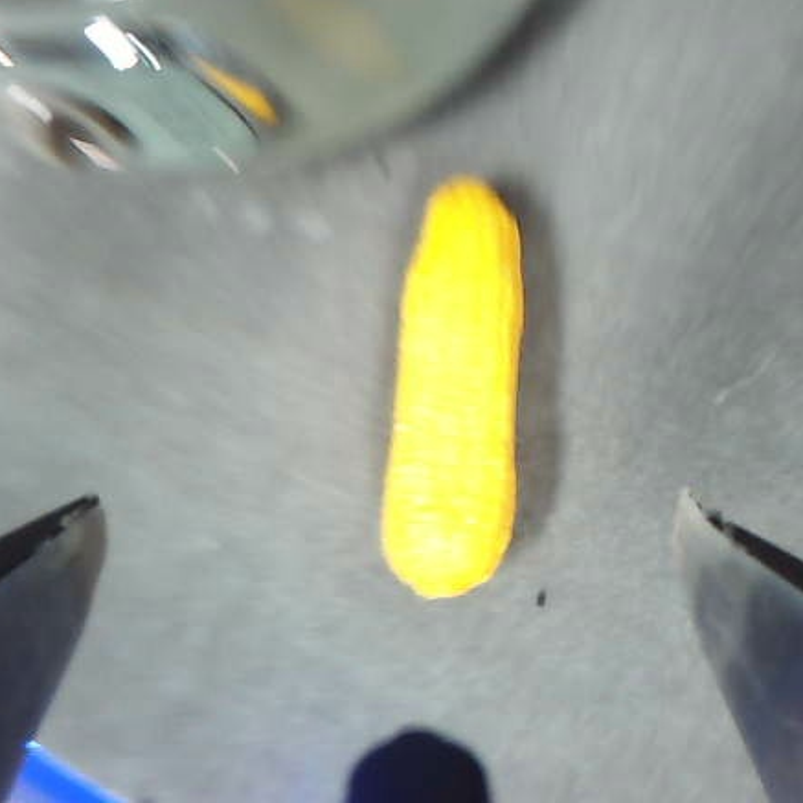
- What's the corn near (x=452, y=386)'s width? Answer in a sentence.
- The corn near (x=452, y=386) has a width of 1.6 in.
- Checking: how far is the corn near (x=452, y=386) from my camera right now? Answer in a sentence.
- The camera is separated from the corn near (x=452, y=386) by 10.3 in.
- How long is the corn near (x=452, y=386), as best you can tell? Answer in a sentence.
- Based on the photo, the length of the corn near (x=452, y=386) is estimated at 5.5 in.
